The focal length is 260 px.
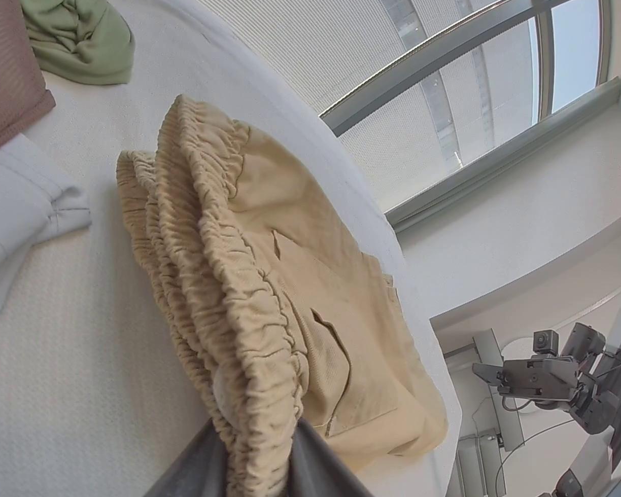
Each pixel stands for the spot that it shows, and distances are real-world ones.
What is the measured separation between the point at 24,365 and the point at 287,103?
716 millimetres

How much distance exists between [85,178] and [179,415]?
115 millimetres

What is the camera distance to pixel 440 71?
1289 mm

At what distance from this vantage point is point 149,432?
2.67 inches

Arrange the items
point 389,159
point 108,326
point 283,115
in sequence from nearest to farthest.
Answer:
point 108,326, point 283,115, point 389,159

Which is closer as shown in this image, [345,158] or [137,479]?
[137,479]

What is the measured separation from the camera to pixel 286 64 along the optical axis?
1.157 metres

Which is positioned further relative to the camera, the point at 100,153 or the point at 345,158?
the point at 345,158

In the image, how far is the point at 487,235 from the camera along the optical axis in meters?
1.855

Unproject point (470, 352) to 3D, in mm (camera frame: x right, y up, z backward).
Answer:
(1458, -864, -2114)

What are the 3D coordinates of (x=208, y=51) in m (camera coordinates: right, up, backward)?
(-0.144, 0.319, -0.347)

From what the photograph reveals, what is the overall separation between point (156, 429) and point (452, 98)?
194.6 centimetres

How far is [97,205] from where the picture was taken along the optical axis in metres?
0.093

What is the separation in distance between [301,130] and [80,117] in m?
0.521

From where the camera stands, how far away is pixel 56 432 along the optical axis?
0.042 meters

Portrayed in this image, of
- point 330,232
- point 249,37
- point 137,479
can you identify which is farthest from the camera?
point 249,37

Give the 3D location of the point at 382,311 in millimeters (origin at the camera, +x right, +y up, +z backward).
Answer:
(81, -68, -290)

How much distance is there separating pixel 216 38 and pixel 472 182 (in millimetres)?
2004

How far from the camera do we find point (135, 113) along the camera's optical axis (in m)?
0.142

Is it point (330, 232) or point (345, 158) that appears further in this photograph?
point (345, 158)

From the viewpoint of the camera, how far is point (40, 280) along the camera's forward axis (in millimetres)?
60

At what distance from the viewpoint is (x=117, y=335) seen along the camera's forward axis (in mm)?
77

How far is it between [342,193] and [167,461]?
558 mm
